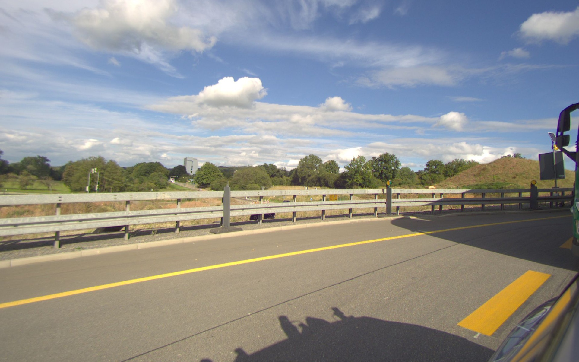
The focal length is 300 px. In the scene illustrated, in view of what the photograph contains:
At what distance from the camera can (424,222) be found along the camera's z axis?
34.9 feet

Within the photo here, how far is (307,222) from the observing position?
1025 centimetres

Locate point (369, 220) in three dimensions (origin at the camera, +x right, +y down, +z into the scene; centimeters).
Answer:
(313, 153, 1113)

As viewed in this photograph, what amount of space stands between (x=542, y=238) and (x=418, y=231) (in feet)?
9.75

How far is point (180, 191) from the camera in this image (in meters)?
7.79

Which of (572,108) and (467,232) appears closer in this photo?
(572,108)

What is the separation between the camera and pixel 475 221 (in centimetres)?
1099

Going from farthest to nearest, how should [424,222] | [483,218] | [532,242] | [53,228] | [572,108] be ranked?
[483,218] → [424,222] → [532,242] → [53,228] → [572,108]

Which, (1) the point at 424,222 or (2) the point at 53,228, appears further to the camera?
(1) the point at 424,222

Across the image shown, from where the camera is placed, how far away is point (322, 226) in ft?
31.7

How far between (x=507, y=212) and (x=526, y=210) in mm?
1318

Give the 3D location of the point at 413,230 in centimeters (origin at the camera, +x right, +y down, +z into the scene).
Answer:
(384, 151, 896)

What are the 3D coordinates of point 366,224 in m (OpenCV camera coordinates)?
(2.71, 1.52, 10.05)

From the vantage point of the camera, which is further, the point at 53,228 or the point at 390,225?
the point at 390,225

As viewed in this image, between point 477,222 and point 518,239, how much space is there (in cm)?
350

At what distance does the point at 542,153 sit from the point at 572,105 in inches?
682

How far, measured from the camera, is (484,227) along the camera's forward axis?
31.1 ft

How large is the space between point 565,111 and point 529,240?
3493 mm

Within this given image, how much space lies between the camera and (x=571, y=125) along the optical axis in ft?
17.6

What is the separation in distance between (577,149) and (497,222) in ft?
20.9

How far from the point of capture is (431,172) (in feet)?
54.3

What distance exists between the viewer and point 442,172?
57.0 feet

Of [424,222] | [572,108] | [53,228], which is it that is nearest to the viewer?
[572,108]
